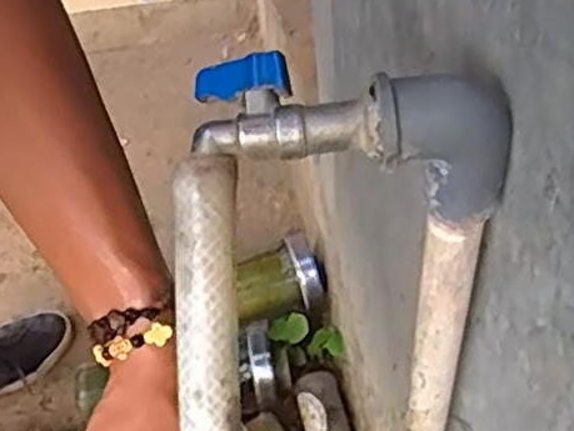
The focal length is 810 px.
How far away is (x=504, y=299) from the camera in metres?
0.315

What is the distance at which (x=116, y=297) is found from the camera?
364mm

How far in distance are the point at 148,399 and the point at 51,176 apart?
10.7 centimetres

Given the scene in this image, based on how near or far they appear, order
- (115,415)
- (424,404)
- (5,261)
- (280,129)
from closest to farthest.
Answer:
(280,129)
(115,415)
(424,404)
(5,261)

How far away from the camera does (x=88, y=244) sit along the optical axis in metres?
0.363

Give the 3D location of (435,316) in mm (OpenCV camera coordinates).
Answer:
(64, 44, 348)

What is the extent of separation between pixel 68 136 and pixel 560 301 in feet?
0.716

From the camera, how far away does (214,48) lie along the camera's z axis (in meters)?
1.664

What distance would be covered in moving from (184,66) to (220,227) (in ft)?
4.778

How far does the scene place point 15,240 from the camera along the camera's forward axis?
1.347 m

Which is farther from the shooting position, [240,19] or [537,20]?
[240,19]

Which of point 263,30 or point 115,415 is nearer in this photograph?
point 115,415

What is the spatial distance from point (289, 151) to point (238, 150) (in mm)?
17

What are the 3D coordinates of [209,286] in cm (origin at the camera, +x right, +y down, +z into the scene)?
(-2.4, 2.2, 25.6)

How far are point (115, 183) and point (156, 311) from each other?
0.203ft

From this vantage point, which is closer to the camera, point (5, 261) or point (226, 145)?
point (226, 145)

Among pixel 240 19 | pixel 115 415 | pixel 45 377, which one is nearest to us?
pixel 115 415

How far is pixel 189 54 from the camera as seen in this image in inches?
65.03

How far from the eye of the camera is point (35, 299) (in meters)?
1.292

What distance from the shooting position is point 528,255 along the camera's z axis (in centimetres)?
27.9

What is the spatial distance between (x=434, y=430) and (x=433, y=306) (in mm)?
116

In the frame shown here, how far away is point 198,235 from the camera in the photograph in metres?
0.256

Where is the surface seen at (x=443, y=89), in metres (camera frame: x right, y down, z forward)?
(0.050, -0.041, 0.258)
